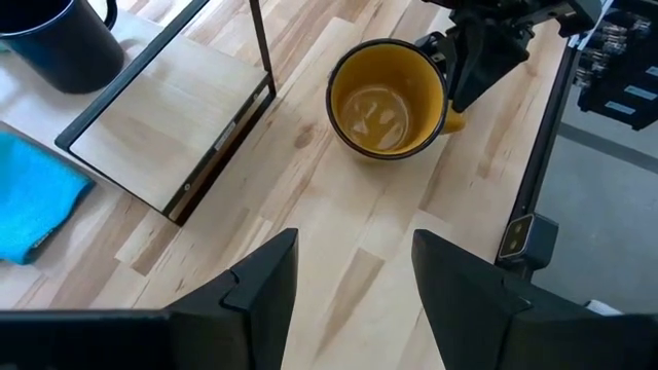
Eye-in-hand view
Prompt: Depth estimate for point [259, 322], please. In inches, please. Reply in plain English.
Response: The distance from the camera to point [259, 322] is 2.7 in.

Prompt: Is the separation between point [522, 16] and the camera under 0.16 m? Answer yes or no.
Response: no

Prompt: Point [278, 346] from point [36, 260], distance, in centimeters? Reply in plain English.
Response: From point [278, 346] to point [36, 260] it is 40.3 cm.

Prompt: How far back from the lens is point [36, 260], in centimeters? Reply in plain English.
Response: In camera coordinates, point [36, 260] has a depth of 35.0 cm.

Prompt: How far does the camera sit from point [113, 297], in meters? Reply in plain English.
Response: The distance from the camera to point [113, 297] is 0.338 m.

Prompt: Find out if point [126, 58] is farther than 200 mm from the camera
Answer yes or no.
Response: yes

